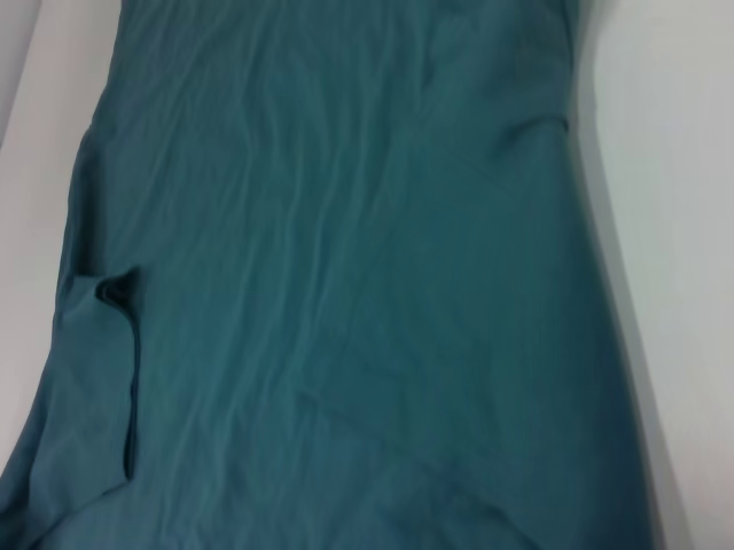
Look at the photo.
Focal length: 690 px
> Depth-wise, which is further back, the spot at pixel (565, 519) or the spot at pixel (529, 100)? Answer in a sentence.
The spot at pixel (529, 100) sits farther back.
> How distant is the spot at pixel (127, 306) from the spot at pixel (56, 386)? Answer in a sentence.
It comes to 3.6 inches.
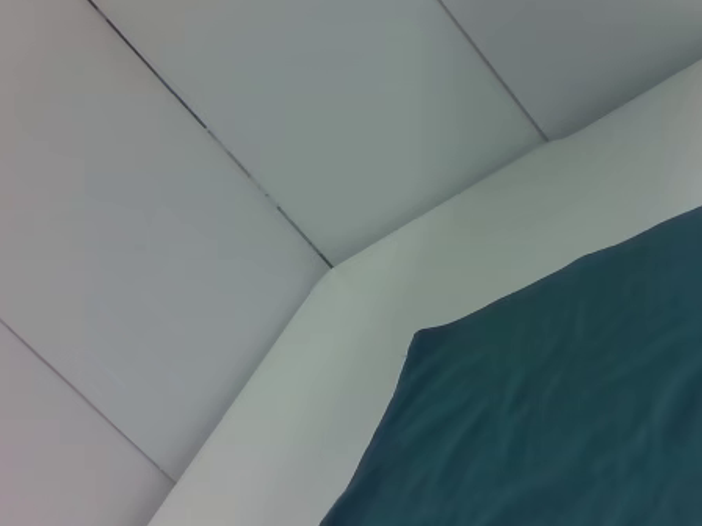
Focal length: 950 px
> Depth-wise, which is further back, the spot at pixel (350, 262) or the spot at pixel (586, 291)? Answer in a sentence.
The spot at pixel (350, 262) sits farther back.
> How distant is the spot at pixel (455, 240) from the spot at pixel (586, 291)? Answer in a sentence.
It comes to 13.0 inches.
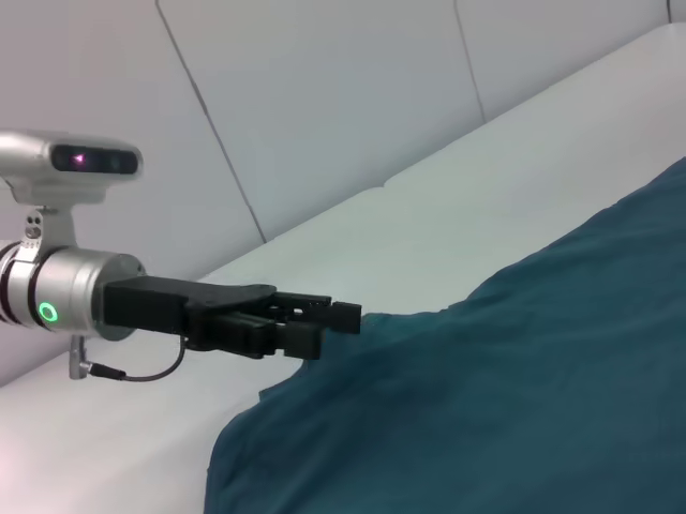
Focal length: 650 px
> Depth-wise, which is further back, the spot at pixel (371, 488) or the spot at pixel (307, 226)? Answer in a sentence.
The spot at pixel (307, 226) sits farther back.
> How distant is the spot at pixel (307, 226) from the spot at pixel (478, 386)? Answer in a sentence.
It comes to 18.7 inches.
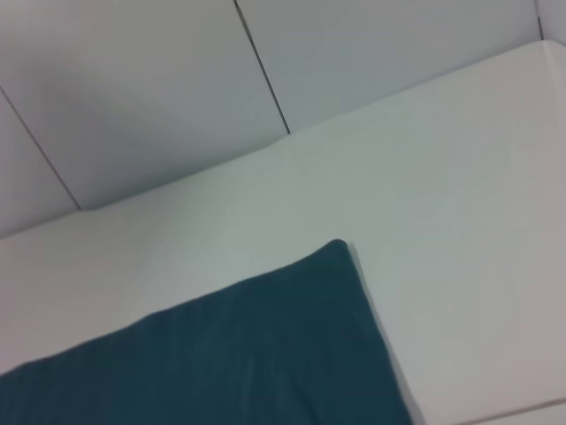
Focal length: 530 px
> Depth-wise, which is further back, the spot at pixel (114, 390) or the spot at pixel (166, 229)? Answer in a sentence.
The spot at pixel (166, 229) sits farther back.
> How distant is the spot at pixel (340, 223) from the spot at pixel (166, 229)? Answer in a sentence.
It comes to 10.7 inches.
